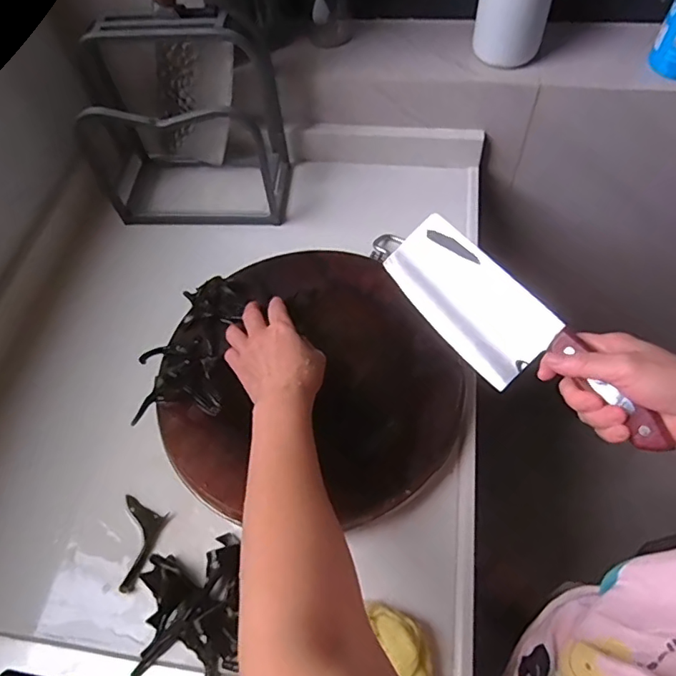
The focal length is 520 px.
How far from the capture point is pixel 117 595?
0.475m

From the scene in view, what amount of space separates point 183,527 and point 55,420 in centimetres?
29.3

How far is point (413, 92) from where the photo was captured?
0.671 metres

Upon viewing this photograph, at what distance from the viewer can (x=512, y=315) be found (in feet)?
1.445

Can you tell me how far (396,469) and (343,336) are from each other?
15.0cm

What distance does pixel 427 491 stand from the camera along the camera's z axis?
51.1 centimetres

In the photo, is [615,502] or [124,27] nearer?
[124,27]

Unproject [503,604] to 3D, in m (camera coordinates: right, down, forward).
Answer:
(0.377, 0.606, 1.177)

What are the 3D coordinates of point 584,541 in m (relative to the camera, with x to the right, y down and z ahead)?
(0.585, 0.485, 1.233)

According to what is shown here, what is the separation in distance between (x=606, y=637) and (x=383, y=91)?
626 millimetres

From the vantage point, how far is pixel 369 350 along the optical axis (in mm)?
536

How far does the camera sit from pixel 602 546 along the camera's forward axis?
122.5 cm

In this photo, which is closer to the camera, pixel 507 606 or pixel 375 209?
pixel 375 209

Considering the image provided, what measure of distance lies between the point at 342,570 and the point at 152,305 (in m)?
0.521

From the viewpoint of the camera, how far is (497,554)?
4.045ft

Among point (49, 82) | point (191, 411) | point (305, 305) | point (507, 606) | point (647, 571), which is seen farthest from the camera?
point (507, 606)

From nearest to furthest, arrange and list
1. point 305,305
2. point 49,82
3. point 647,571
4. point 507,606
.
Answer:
point 647,571, point 305,305, point 49,82, point 507,606

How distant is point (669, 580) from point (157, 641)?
394 mm

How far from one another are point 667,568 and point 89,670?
18.28 inches

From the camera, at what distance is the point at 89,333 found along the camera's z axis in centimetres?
72.7

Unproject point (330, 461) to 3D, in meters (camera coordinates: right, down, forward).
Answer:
(-0.007, 0.114, 0.478)

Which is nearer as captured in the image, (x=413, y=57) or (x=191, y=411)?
(x=191, y=411)

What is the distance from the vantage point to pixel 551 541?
124.3cm
